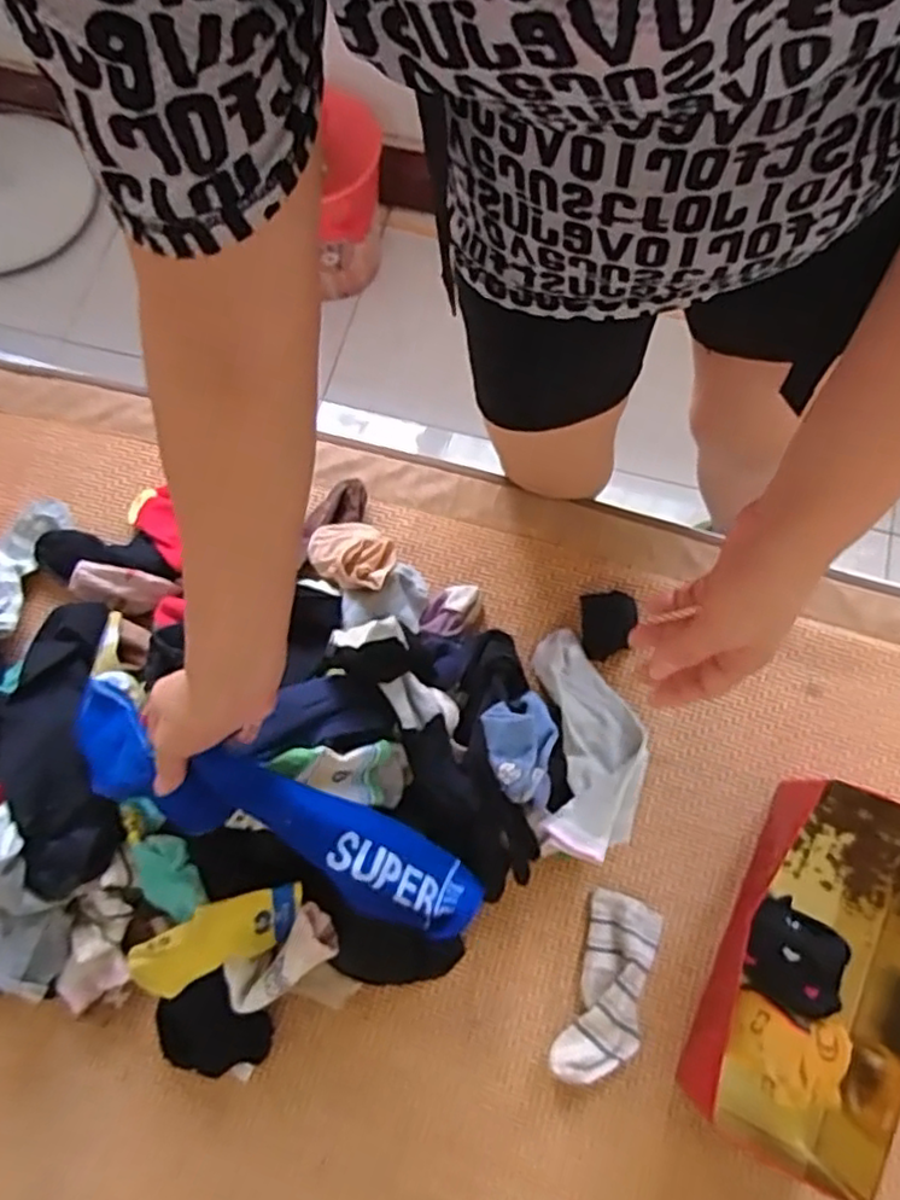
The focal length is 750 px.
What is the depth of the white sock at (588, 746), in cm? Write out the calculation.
Endpoints: (573, 634), (583, 861)
Actual size ≈ 20.6 cm
Size in pixels = √((583 - 573)² + (861 - 634)²) = 227 px
Distance = focal length × actual size / size in pixels = 750 × 20.6 / 227 = 68.1 cm
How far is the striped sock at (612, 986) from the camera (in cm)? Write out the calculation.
Endpoints: (632, 896), (583, 1086)
Actual size ≈ 17.0 cm
Size in pixels = √((632 - 583)² + (1086 - 896)²) = 196 px
Distance = focal length × actual size / size in pixels = 750 × 17.0 / 196 = 65.1 cm
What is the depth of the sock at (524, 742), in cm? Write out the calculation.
Endpoints: (533, 690), (533, 807)
Actual size ≈ 10.1 cm
Size in pixels = 807 - 690 = 117 px
Distance = focal length × actual size / size in pixels = 750 × 10.1 / 117 = 64.7 cm
